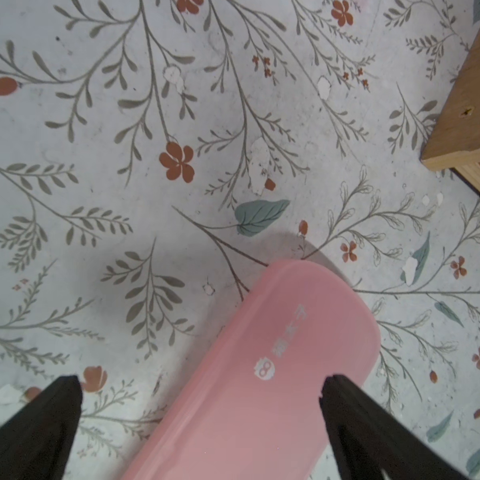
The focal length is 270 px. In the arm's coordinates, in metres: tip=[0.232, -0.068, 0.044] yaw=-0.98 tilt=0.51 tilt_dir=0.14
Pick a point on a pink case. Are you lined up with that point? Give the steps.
Pink case: at (241, 427)
Where the gripper would land: (191, 344)
Error right in the image ≈ 0.021 m
Error up in the image ≈ -0.031 m
Image right, in the arm's axes = (cos(yaw), sin(yaw)) = (cos(-0.98), sin(-0.98)) = (0.557, -0.830)
Image up, in the arm's axes = (-sin(yaw), cos(yaw)) = (0.830, 0.557)
Move = error right · image right + error up · image up = 0.021 · (0.557, -0.830) + (-0.031) · (0.830, 0.557) = (-0.014, -0.035) m
Goal = tip + move = (0.232, -0.068) + (-0.014, -0.035) = (0.218, -0.103) m
Length of the move = √((-0.014)² + (-0.035)²) = 0.038 m
Lined up (within 0.02 m)? 0.038 ≥ 0.02, so no
